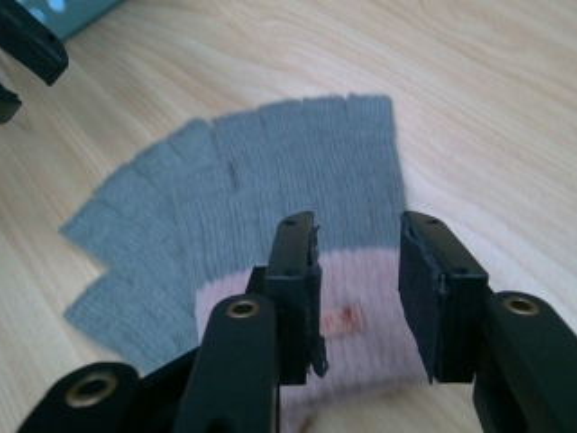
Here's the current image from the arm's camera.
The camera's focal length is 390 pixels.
**Question:** Along the viewing direction, how far away is the spot at (388, 118), in mm? Return JSON.
**Answer:** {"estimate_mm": 204}

**Question:** distance from camera to the spot at (503, 249), in mm? Return JSON.
**Answer:** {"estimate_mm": 166}

**Question:** what depth is the spot at (231, 224) at
In mm, please. Return JSON.
**Answer:** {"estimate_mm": 189}

**Question:** Check whether the distance from the camera to the spot at (96, 110) is below 400 millimeters. Return JSON.
**Answer:** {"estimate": true}

**Question:** How much further away from here is the spot at (2, 296) than the spot at (568, 235), in mm? Return JSON.
**Answer:** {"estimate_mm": 44}

**Question:** Can you tell how far the spot at (561, 58) is from the camera, in mm? Return JSON.
**Answer:** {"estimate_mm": 201}

**Question:** Find the distance between the spot at (231, 224) and the spot at (503, 249). In mm, please. Return JSON.
**Answer:** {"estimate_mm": 125}

